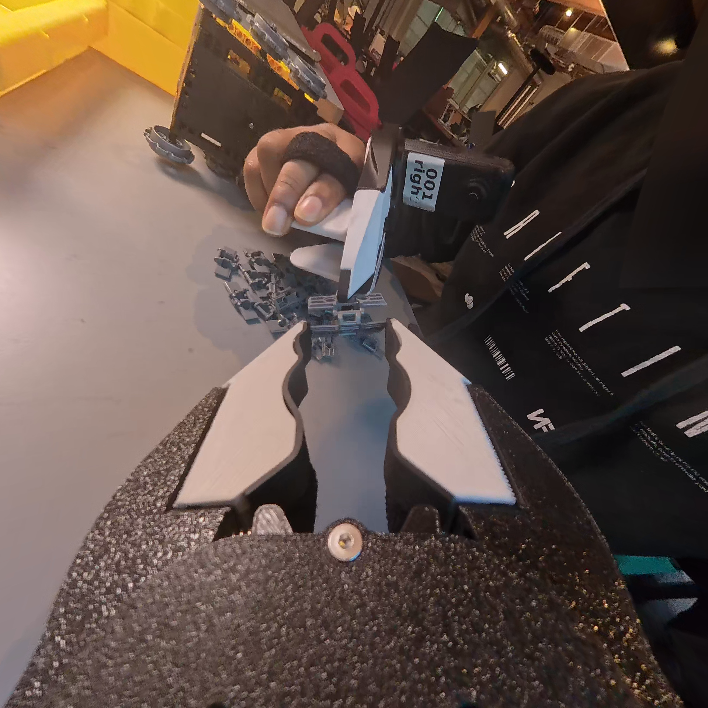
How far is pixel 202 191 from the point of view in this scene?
0.943 ft

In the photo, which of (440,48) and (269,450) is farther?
(440,48)

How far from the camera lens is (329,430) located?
0.693ft

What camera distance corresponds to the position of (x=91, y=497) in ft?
0.408

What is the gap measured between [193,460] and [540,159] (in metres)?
0.407

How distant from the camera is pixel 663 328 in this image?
0.675 ft

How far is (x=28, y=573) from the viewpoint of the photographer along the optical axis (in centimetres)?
10.5

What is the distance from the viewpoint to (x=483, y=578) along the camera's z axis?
4.8cm

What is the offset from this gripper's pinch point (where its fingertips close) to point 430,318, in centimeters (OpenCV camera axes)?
(9.8, -3.2, 23.1)

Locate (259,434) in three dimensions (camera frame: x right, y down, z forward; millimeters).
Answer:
(-24, 21, 77)

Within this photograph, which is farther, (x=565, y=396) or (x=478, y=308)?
(x=478, y=308)

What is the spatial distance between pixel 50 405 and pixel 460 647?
0.179 m

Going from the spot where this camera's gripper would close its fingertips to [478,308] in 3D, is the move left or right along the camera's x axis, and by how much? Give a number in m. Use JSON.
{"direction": "right", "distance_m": 0.128}

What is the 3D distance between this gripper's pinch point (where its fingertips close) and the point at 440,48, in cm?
125.7

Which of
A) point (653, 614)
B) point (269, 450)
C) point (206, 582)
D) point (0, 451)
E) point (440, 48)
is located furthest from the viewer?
point (440, 48)

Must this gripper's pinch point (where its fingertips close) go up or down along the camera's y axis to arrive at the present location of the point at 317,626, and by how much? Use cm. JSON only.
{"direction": "down", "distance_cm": 5.4}

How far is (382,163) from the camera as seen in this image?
0.166 metres

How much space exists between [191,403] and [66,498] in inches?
2.44

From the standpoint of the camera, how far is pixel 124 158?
252mm

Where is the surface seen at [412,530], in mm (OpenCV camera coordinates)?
(11, 34, 58)

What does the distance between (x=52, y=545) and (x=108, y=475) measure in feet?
0.090

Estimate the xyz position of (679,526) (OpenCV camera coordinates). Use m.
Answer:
(0.209, 0.110, 0.190)

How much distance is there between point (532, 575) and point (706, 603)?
11.29 inches

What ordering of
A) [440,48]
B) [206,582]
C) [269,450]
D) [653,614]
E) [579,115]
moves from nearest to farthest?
[206,582] → [269,450] → [653,614] → [579,115] → [440,48]

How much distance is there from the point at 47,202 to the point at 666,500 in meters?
0.443

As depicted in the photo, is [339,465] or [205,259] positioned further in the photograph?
[205,259]

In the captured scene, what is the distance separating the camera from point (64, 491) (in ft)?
0.397
